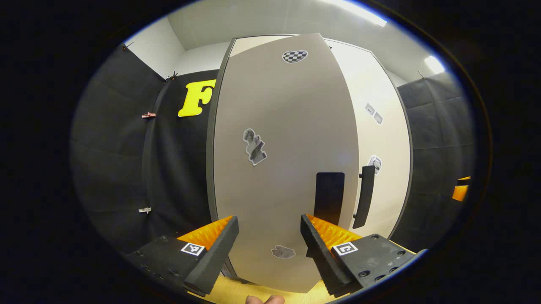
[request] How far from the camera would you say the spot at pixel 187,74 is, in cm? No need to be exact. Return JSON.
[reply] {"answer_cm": 74}
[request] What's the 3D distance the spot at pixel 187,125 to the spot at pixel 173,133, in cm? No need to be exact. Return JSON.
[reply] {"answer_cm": 12}
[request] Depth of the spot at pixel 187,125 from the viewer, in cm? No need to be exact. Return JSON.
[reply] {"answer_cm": 72}
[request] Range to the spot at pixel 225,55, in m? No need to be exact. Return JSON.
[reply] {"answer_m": 0.28}
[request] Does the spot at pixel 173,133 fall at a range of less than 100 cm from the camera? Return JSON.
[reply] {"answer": true}
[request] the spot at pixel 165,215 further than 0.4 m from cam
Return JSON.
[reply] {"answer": true}
